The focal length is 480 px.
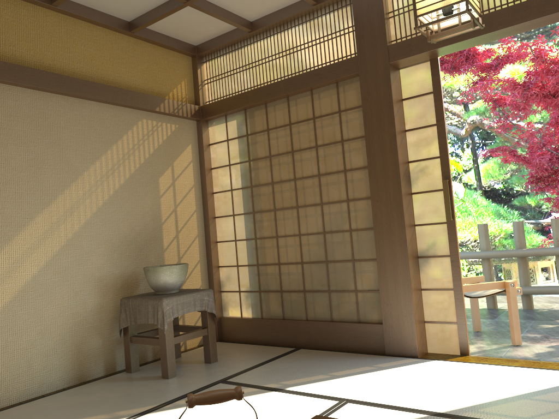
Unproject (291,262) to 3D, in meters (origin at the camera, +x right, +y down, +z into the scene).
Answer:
(0.11, 0.47, 4.36)

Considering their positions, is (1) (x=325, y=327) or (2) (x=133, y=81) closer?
(1) (x=325, y=327)

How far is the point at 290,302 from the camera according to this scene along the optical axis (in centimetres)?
437

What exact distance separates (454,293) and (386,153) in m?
1.16

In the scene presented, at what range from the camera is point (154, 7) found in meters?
4.09

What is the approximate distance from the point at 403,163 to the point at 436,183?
29 cm

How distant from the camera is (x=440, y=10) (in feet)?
7.32

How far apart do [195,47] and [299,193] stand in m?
1.95

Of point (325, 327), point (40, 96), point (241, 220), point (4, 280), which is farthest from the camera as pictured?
point (241, 220)

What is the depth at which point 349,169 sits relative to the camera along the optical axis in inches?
157

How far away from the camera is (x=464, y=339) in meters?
3.56

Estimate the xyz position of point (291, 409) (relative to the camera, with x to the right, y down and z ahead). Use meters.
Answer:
(0.07, 1.12, 2.71)

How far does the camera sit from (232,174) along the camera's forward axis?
479 centimetres

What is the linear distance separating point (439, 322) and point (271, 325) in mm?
1510

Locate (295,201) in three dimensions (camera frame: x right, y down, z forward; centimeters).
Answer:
(14, -7, 433)

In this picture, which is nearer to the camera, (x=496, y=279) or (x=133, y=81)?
(x=133, y=81)

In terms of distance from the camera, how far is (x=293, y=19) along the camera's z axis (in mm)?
4326

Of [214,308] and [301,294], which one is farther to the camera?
[301,294]

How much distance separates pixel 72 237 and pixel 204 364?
1.44 m

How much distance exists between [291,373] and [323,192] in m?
1.53

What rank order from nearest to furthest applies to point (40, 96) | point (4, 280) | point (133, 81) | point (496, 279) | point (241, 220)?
point (4, 280), point (40, 96), point (133, 81), point (241, 220), point (496, 279)

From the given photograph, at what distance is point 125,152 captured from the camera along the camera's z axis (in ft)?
13.9

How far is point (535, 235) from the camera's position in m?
8.71
